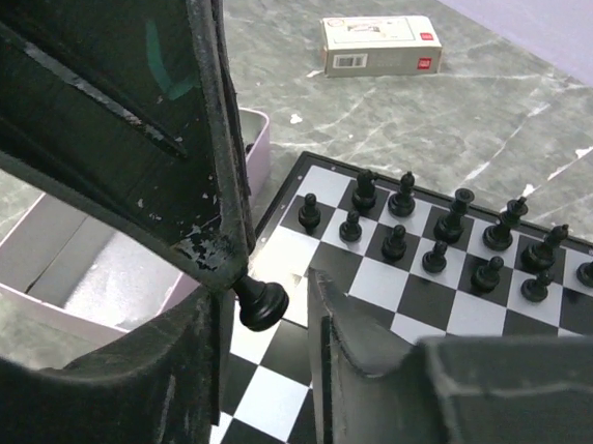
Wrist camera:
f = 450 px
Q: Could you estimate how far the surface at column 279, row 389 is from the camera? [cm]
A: The surface at column 279, row 389 sits about 25.1 cm away.
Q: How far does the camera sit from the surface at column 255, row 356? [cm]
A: 26.3 cm.
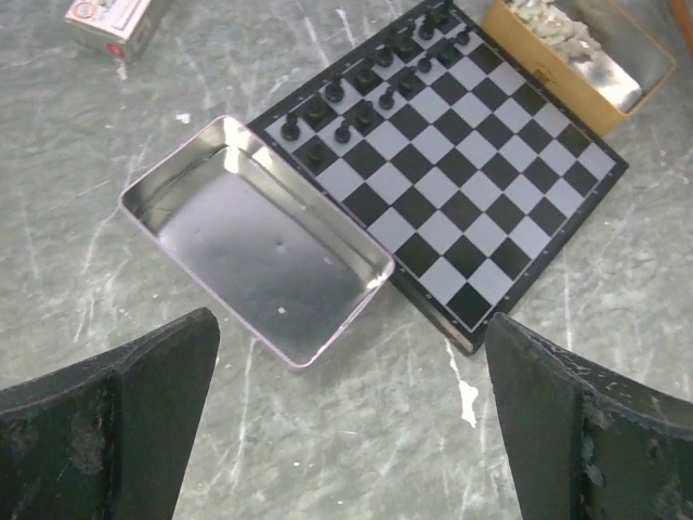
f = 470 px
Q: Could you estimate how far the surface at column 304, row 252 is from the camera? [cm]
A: The surface at column 304, row 252 sits about 41.0 cm away.
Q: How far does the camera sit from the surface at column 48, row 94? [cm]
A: 42.1 cm.
